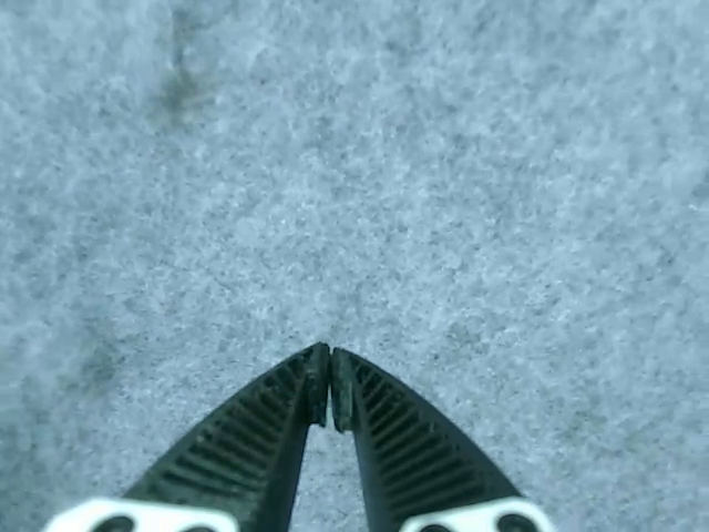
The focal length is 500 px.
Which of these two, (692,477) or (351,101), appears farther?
(692,477)

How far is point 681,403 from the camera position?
0.153 meters

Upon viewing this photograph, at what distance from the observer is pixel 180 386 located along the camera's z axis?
0.151m

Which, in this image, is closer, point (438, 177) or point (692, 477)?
point (438, 177)

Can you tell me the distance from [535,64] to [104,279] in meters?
0.132

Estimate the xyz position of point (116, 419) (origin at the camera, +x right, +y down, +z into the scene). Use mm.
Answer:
(-77, 47, 153)

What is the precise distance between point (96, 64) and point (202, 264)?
0.190 feet

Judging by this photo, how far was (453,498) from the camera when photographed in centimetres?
8.1

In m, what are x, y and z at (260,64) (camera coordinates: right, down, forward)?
(-0.028, -0.052, 0.130)

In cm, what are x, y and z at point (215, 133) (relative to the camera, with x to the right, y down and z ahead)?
(-4.1, -3.6, 13.4)

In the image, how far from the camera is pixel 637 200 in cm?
13.8

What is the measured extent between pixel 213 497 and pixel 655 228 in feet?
0.427

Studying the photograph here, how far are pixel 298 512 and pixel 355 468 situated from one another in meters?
0.024

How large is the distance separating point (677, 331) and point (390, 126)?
0.338 ft

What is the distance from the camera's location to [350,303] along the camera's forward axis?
145 millimetres

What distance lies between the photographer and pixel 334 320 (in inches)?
5.77

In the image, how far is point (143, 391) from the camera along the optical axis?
0.497 feet

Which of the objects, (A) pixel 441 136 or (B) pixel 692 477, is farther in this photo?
(B) pixel 692 477

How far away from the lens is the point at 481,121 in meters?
0.134

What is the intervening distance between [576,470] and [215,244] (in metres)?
0.131

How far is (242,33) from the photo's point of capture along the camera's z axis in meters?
0.128
